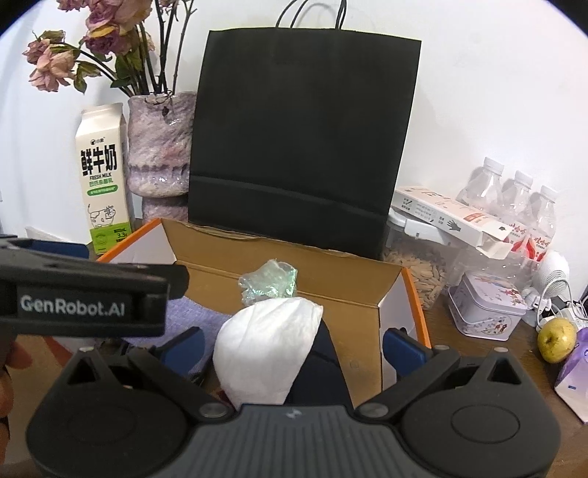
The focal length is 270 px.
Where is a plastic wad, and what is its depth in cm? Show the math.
Pixel: (268, 281)
Edge pixels: (239, 287), (297, 275)
Span in pixels = √((297 − 239)² + (287 − 275)²) = 59 px
Real span ≈ 6.3 cm
Depth = focal length × real span / span in pixels = 270 × 6.3 / 59 = 28.8 cm
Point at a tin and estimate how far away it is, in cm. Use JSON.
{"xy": [484, 309], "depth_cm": 28.5}
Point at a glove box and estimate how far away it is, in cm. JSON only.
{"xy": [452, 217], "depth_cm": 25.9}
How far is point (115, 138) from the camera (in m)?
0.289
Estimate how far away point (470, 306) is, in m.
0.302
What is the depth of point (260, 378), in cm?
17.6
